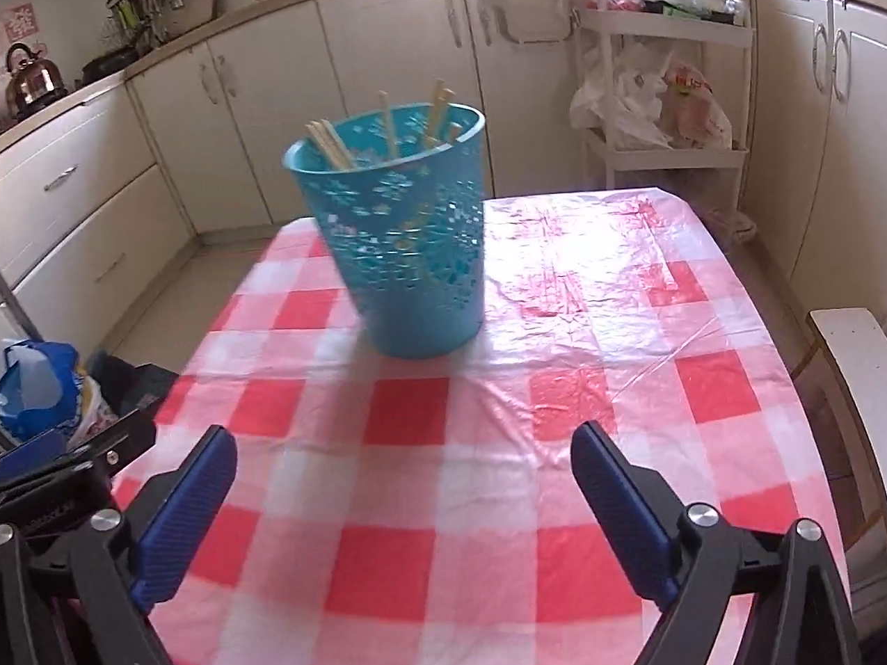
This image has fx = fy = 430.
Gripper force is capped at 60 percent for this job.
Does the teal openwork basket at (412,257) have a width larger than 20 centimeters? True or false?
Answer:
False
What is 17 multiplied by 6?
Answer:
It's 102.
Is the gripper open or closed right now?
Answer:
It's open.
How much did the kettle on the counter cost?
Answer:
Can't tell from a photo.
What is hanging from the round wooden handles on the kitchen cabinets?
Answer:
The cabinet handles aren't round wooden ones; they are slim, curved and metallic-looking, and nothing clearly hangs from them.
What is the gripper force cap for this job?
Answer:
The gripper force is capped at 60 percent.
